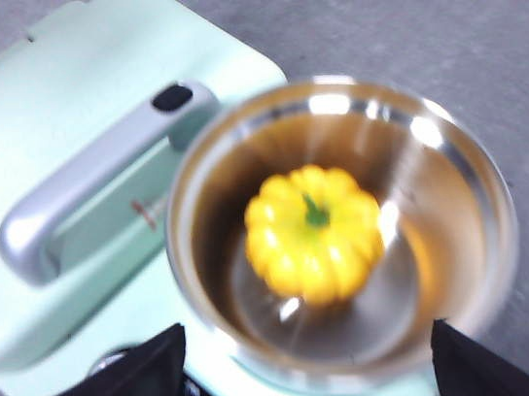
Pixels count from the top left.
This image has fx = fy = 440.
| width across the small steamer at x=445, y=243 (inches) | 6.0 |
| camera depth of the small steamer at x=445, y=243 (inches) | 9.4 |
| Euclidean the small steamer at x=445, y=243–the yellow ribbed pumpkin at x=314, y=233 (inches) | 2.8 |
